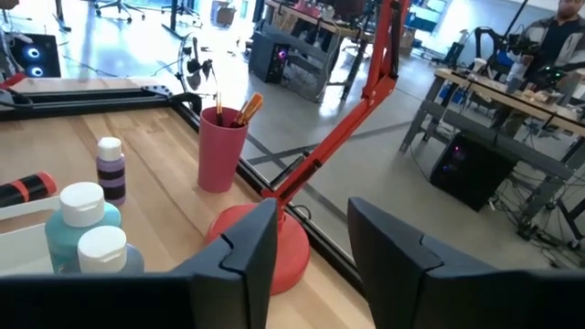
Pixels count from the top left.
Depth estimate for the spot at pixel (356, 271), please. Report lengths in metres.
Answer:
0.420 metres.
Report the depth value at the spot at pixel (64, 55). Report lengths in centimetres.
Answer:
278.3 centimetres, roughly.
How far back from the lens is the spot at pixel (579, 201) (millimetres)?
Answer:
It's 2511 millimetres away.
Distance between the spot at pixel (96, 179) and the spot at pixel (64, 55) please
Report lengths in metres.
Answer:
About 3.142 metres.
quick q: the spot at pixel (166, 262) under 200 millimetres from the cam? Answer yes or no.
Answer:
no
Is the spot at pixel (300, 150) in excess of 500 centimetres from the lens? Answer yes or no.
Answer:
no
